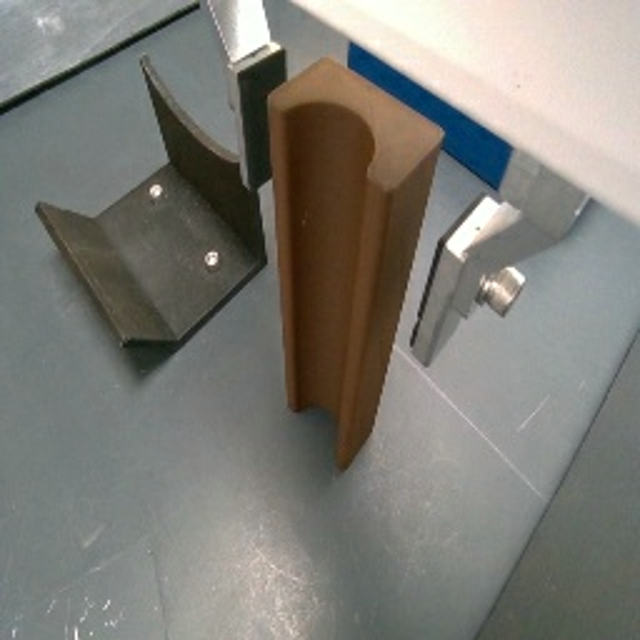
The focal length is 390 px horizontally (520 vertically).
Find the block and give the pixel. <338, 278>
